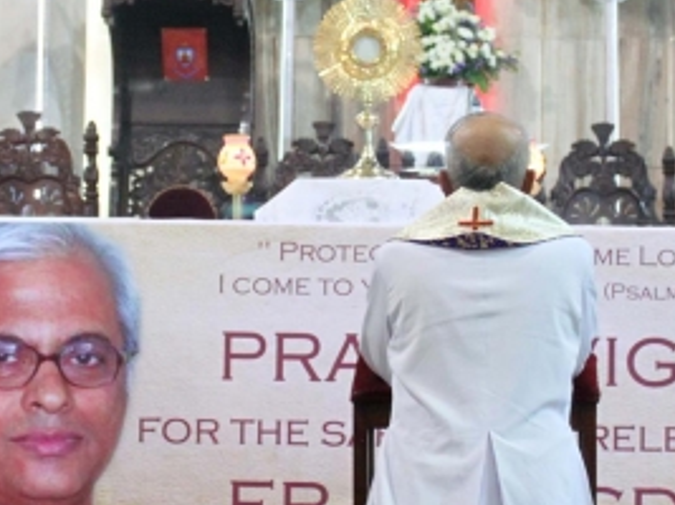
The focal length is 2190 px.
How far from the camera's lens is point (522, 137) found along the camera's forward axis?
13.6ft

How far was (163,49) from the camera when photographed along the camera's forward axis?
964 cm

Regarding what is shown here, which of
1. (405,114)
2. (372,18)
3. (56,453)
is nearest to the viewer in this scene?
(56,453)

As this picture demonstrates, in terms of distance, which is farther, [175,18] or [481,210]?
[175,18]

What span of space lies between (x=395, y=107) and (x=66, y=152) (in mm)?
3139

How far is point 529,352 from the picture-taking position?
396cm

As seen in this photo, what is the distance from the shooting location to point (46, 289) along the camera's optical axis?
5.72 meters

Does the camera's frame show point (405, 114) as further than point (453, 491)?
Yes

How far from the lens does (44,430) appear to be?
223 inches

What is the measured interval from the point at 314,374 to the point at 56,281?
0.71m

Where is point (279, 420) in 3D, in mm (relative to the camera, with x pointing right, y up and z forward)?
(-151, -437, 5717)

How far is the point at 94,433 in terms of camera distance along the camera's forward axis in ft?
18.7

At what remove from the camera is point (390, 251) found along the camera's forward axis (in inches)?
159

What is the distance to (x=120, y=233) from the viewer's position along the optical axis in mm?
5743

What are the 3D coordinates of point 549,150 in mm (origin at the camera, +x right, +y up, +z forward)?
(989, 476, 10141)

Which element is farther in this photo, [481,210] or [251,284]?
[251,284]

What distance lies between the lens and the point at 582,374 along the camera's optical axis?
4.21 m

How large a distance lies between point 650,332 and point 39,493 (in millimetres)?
1636

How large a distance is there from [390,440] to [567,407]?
0.33m

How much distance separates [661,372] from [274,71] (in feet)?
15.9

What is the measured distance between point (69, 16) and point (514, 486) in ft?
20.2

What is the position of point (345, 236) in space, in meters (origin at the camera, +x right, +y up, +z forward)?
(0.02, 0.04, 5.74)

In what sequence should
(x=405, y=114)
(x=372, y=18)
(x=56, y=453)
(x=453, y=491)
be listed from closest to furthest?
(x=453, y=491), (x=56, y=453), (x=372, y=18), (x=405, y=114)
